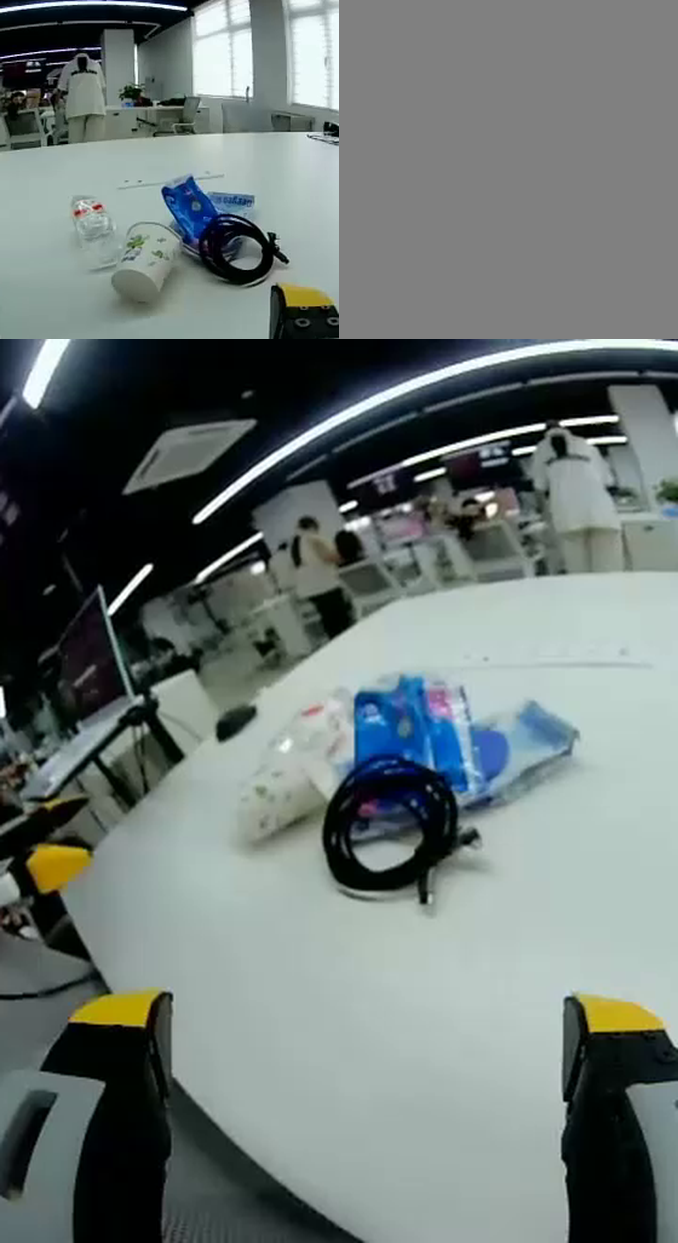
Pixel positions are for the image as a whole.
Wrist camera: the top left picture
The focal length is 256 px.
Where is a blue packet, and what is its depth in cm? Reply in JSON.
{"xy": [193, 206], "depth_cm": 38.6}
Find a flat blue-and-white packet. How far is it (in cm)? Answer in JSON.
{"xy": [234, 201], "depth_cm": 46.6}
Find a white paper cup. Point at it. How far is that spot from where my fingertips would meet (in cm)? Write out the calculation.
Where the fingertips would meet: pixel (128, 276), depth ≈ 12.4 cm
White paper cup: pixel (145, 262), depth ≈ 25.6 cm
Ahead = object depth − fingertip depth = 25.6 − 12.4 = 13.2 cm
Right of the fingertips ≈ 1.5 cm
Down from the fingertips ≈ 3.7 cm
Straight-line distance = √(ahead² + right² + down²) = √(13.2² + 1.5² + 3.7²) = 13.8 cm
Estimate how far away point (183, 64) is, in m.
4.992
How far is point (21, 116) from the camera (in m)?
2.424
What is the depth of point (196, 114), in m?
3.311
